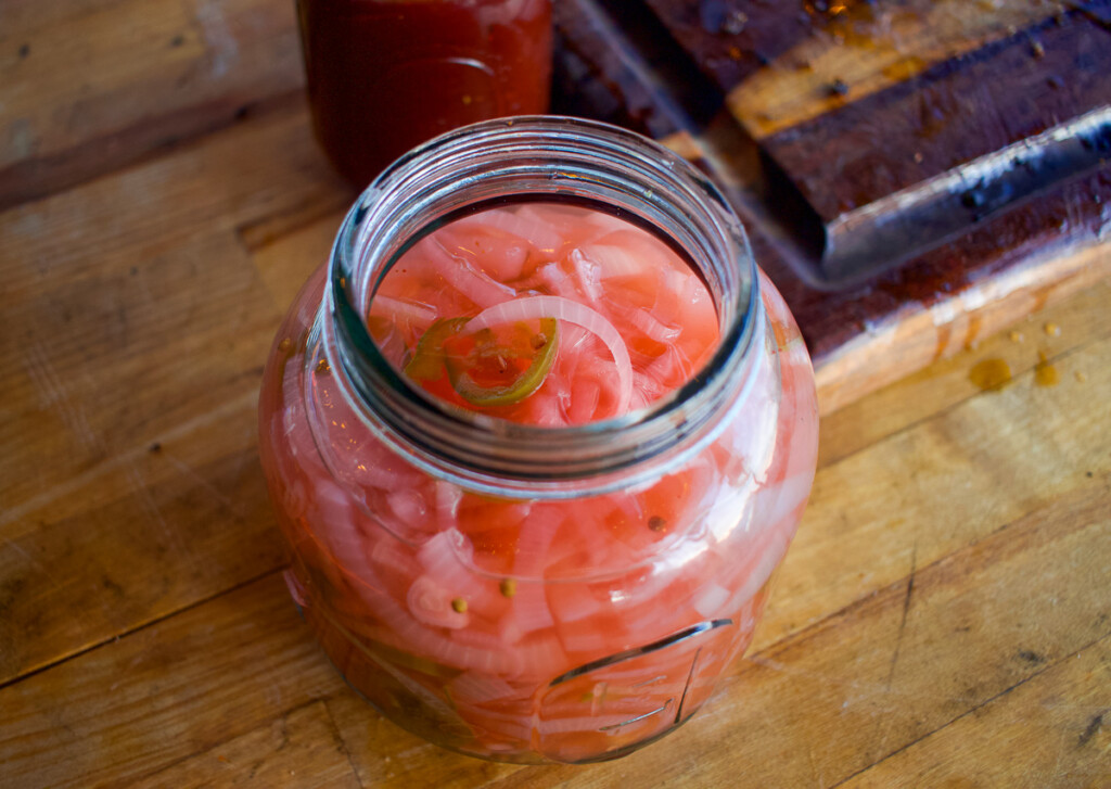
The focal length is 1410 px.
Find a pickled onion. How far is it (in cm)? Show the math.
Pixel: (569, 316)
Edges: (489, 307), (631, 363)
Size in the image = sqrt((631 - 489)^2 + (363 - 307)^2) = 153 px
True size: about 4.3 cm
Distance = focal length * true size / size in the image = 1410 * 4.3 / 153 = 39.6 cm
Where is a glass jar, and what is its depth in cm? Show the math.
Pixel: (535, 513)
Edges: (530, 758), (548, 118)
Size in the image = sqrt((548 - 530)^2 + (758 - 118)^2) = 640 px
True size: about 18.2 cm
Distance = focal length * true size / size in the image = 1410 * 18.2 / 640 = 40.1 cm
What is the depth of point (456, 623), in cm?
38.8
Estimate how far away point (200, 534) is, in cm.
50.7
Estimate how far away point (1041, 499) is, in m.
0.520
